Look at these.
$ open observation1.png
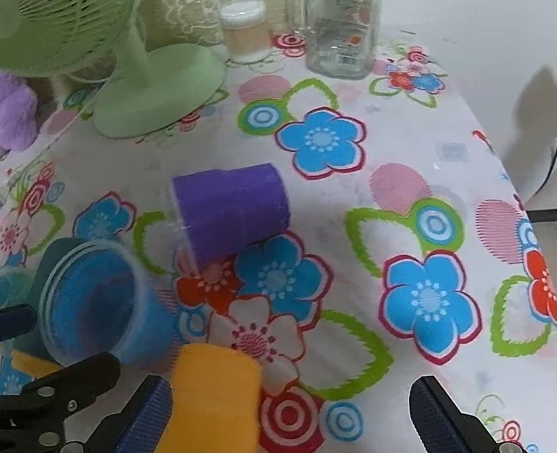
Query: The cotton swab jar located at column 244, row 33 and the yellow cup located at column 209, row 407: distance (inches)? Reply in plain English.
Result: Around 15.2 inches.
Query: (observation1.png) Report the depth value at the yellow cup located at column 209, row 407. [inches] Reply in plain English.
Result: It's roughly 6.0 inches from the lens.
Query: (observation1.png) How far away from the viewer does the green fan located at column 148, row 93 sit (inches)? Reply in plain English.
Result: Roughly 14.0 inches from the viewpoint.
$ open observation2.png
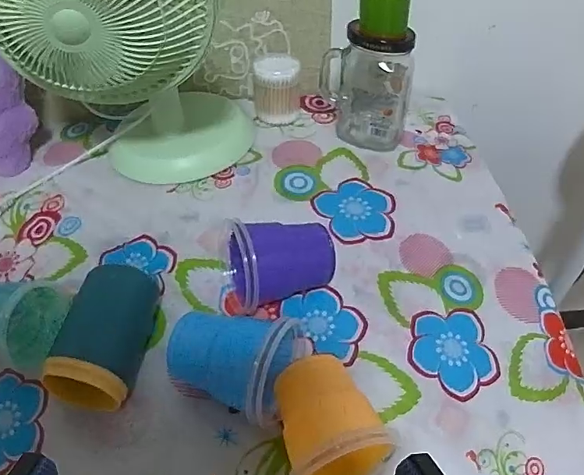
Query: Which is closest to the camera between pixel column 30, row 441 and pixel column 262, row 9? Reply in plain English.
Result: Going with pixel column 30, row 441.
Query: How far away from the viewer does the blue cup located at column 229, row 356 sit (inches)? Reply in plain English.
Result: 11.8 inches.
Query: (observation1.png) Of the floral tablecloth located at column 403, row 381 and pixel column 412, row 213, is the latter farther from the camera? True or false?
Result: true
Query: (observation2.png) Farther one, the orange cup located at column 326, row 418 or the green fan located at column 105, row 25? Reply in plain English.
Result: Looks like the green fan.
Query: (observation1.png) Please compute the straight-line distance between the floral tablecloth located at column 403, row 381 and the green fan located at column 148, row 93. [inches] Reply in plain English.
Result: Looks like 15.2 inches.
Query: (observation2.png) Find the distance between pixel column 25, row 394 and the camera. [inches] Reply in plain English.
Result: About 13.1 inches.
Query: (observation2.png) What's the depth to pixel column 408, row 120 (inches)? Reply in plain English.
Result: It's roughly 23.8 inches from the lens.
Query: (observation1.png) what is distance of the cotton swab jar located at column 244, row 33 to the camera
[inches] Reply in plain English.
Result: Around 14.2 inches.
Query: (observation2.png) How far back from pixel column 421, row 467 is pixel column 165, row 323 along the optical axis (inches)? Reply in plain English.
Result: I'd say 11.2 inches.
